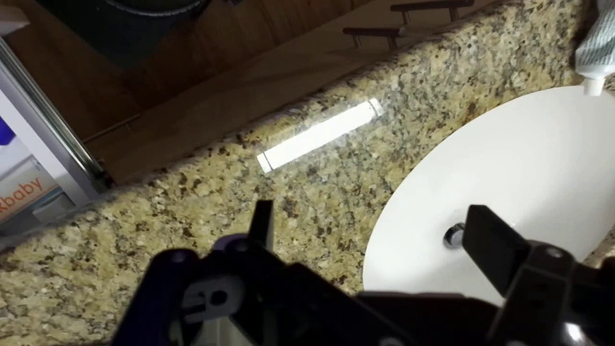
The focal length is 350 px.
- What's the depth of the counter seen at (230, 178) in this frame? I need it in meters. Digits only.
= 0.335
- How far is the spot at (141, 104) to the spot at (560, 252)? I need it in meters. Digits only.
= 1.153
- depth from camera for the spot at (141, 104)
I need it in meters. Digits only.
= 1.078
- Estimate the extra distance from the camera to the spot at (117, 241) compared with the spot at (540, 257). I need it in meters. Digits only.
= 0.214
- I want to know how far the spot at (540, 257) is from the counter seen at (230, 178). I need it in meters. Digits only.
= 0.267
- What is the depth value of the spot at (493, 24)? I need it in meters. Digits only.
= 0.346
